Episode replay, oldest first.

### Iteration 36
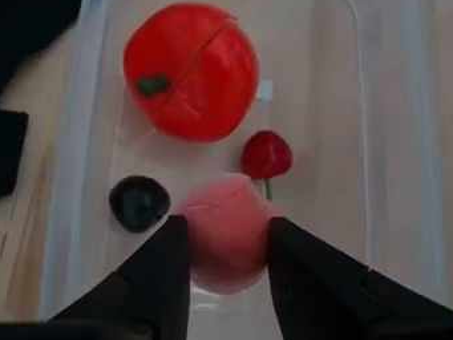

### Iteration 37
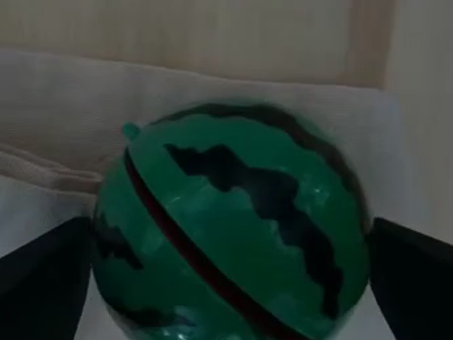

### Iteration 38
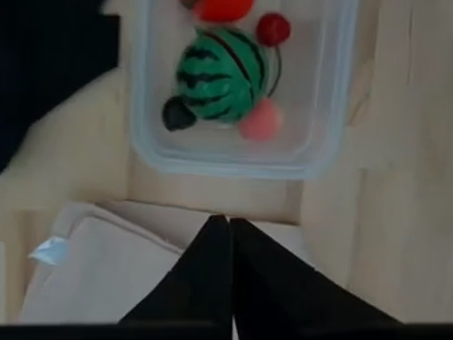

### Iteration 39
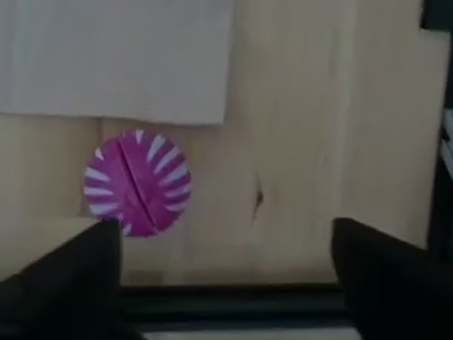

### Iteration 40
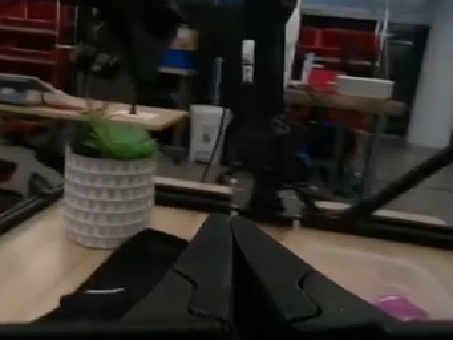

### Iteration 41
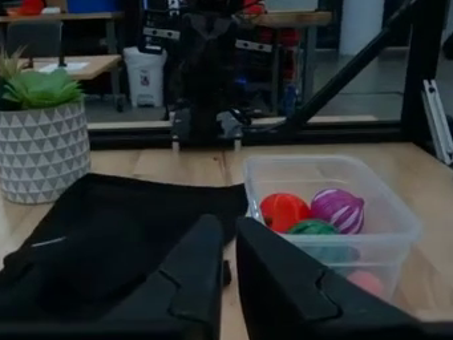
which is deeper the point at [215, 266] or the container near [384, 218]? The container near [384, 218].
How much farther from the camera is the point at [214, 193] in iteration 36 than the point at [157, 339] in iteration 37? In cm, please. 2.7 cm.
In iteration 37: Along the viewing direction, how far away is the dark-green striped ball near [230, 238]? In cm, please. 7.5 cm.
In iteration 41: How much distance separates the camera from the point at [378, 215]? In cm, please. 38.6 cm.
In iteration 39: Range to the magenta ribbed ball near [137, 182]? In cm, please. 20.4 cm.
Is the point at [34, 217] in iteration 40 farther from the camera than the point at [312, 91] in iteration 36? Yes.
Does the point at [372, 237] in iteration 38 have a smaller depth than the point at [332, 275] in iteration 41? No.
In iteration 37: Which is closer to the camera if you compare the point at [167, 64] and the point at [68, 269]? The point at [68, 269].
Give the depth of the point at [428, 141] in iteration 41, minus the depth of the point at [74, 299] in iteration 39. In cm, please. 70.1 cm.
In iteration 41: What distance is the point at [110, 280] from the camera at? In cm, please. 34.2 cm.
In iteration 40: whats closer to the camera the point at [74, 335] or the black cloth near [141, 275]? The point at [74, 335].
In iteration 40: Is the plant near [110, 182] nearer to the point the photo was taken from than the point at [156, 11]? No.
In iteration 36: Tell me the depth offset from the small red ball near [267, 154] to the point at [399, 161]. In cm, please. 6.1 cm.
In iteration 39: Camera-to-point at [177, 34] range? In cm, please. 22.4 cm.
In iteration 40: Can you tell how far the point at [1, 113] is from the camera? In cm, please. 246.8 cm.
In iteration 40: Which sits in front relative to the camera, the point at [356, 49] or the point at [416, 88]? The point at [356, 49].
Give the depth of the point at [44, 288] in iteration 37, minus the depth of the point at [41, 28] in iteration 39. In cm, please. -13.9 cm.
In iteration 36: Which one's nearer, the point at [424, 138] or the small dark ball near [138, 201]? The small dark ball near [138, 201].
